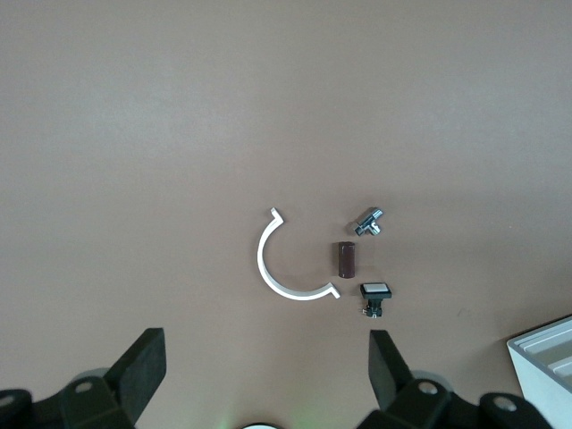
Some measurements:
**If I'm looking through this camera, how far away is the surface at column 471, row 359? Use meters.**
0.68 m

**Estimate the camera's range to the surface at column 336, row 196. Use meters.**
0.62 m

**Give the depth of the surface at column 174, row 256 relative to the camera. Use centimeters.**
63 cm

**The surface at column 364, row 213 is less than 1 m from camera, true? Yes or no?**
yes

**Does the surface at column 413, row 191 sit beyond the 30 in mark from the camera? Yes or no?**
no

